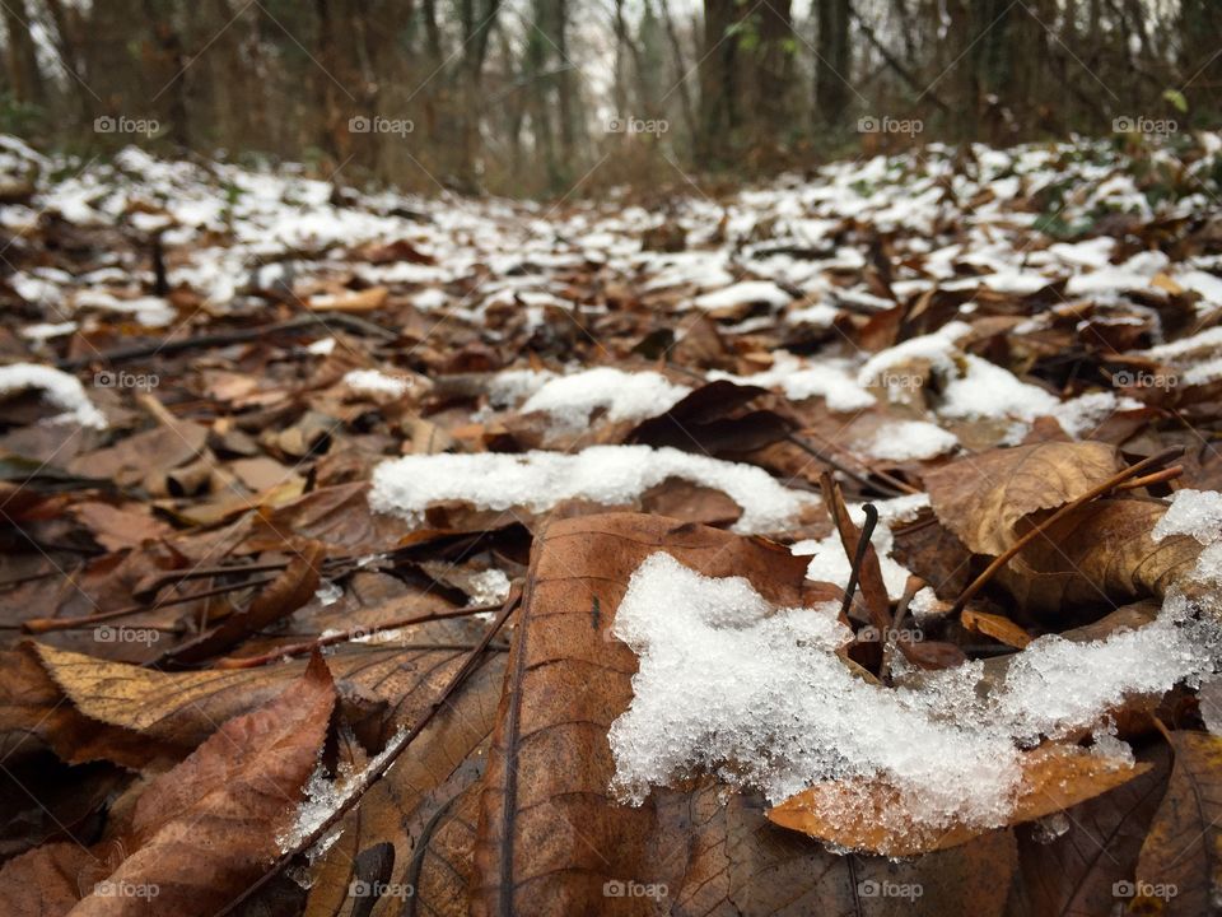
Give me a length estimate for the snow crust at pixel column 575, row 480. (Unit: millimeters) Probably 124 millimeters.
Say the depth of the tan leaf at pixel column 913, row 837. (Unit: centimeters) That's 12.6 centimeters.
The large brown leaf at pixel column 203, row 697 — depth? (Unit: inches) Close to 6.8 inches.
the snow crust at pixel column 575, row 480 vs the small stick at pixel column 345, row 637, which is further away The snow crust, by depth.
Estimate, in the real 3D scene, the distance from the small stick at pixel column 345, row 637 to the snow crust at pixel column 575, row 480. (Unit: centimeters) 8.0 centimeters
